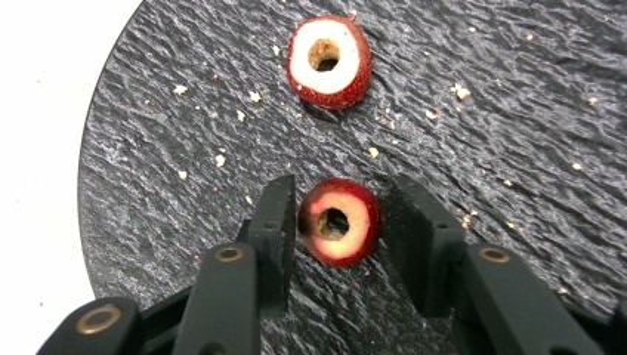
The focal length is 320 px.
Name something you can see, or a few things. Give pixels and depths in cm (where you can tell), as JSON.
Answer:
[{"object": "cored fruit ring", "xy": [337, 222]}, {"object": "black plate", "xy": [519, 111], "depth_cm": 10.4}]

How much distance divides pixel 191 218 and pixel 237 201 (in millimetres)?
21

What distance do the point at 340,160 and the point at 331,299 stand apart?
52mm

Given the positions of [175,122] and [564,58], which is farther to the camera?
[175,122]

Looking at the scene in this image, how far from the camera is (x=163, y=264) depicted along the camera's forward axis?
13.0 centimetres

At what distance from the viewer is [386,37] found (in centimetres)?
11.7

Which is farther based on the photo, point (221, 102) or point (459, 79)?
point (221, 102)

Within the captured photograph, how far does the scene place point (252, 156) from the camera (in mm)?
129

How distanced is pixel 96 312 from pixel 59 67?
16.7 cm

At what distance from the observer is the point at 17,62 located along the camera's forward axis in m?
0.17

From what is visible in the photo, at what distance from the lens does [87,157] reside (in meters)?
0.13

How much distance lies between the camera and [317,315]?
11.9cm

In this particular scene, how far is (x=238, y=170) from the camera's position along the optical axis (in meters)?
0.13

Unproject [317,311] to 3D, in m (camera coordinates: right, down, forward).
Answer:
(0.002, 0.050, 0.119)

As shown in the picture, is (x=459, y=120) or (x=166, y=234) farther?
(x=166, y=234)

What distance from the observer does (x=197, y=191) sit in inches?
5.19

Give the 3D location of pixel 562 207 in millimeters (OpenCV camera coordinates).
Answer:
(78, 10, 99)

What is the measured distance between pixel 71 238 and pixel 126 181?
0.06 meters
